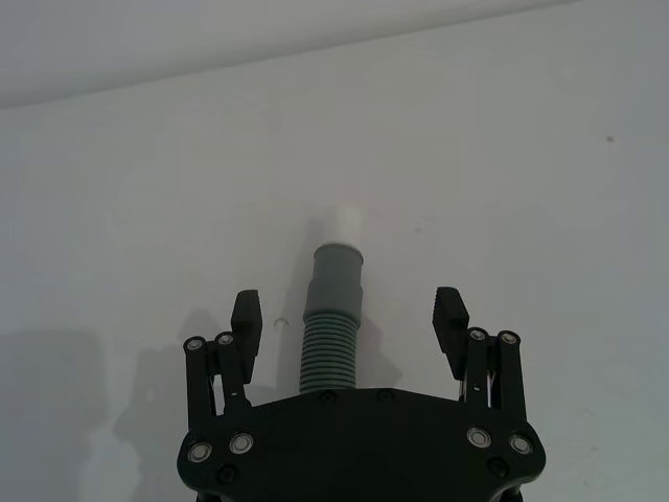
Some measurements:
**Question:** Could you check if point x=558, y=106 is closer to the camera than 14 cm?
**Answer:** No

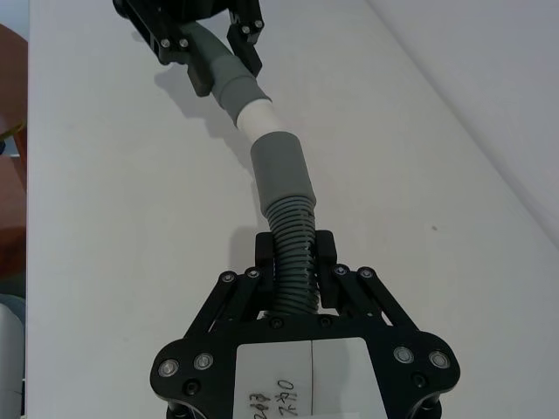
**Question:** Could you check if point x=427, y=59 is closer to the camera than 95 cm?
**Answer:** Yes

